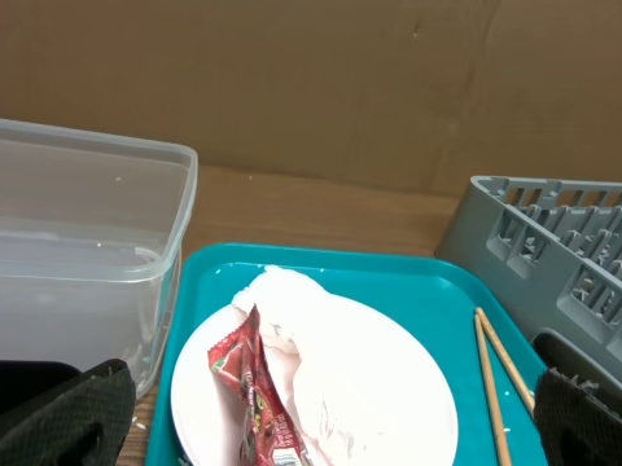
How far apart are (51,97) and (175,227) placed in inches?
16.36

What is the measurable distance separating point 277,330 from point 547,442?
8.57 inches

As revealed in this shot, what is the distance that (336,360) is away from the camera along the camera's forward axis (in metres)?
0.314

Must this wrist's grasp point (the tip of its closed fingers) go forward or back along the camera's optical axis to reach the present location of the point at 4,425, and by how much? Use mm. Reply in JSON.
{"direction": "back", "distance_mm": 29}

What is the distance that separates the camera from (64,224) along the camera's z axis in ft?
1.271

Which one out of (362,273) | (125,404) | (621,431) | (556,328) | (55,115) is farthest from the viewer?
(55,115)

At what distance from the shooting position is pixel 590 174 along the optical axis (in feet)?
2.247

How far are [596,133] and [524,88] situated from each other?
16.5cm

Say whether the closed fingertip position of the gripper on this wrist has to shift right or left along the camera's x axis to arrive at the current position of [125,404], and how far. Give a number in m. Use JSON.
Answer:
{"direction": "left", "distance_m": 0.046}

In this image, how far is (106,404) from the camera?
8.7 cm

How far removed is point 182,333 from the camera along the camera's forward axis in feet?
1.051

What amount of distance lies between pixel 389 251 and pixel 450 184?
0.790 feet

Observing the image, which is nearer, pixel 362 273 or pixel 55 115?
pixel 362 273

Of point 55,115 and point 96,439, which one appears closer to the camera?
point 96,439

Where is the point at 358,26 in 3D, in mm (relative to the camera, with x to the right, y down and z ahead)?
(61, -264, 533)

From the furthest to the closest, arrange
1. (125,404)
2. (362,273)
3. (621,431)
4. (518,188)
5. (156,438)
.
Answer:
1. (518,188)
2. (362,273)
3. (156,438)
4. (125,404)
5. (621,431)

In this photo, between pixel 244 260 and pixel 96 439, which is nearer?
pixel 96 439

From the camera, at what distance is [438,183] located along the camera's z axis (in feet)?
2.174

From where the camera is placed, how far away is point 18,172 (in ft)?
1.174

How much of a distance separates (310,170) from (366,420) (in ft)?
1.358

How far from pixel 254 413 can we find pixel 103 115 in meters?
0.482

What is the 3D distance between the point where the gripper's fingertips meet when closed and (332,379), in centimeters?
21.3

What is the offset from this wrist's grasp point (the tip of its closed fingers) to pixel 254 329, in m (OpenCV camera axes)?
(-0.043, 0.032, 0.194)

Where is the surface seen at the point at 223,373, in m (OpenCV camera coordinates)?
(-0.055, 0.090, 0.271)

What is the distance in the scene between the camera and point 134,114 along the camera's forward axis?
56.7 cm

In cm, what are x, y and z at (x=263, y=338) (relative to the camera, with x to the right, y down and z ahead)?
(-3.1, 7.2, 28.7)

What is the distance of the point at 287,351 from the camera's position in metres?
0.277
